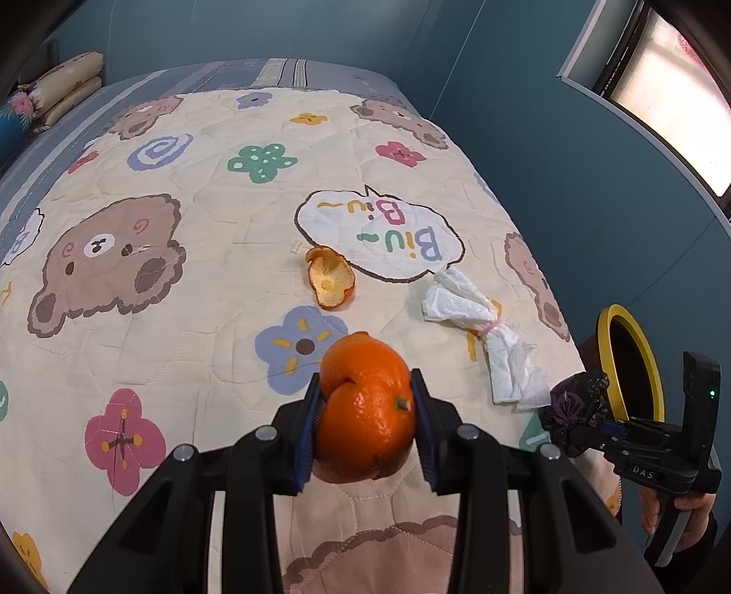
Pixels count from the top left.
If a robot asked for the leftmost of the orange peel ball and the white tissue wad picked the orange peel ball, did it make a mistake?
Answer:
no
Seen from the camera, which direction should I sweep my arm to get from the loose orange peel over to the white tissue wad: right or left?
Answer:
right
Assuming they are the same real size, which would fill less of this camera's frame, the loose orange peel or the orange peel ball?
Answer:
the loose orange peel
Sorting objects by depth in ascending order, with depth measured from the camera, which comes first, the loose orange peel or the orange peel ball?
Answer:
the orange peel ball
Suppose the wrist-camera picture is spun 180 degrees. Of the orange peel ball or the loose orange peel, which ends up closer to the image's bottom?
Answer:
the loose orange peel
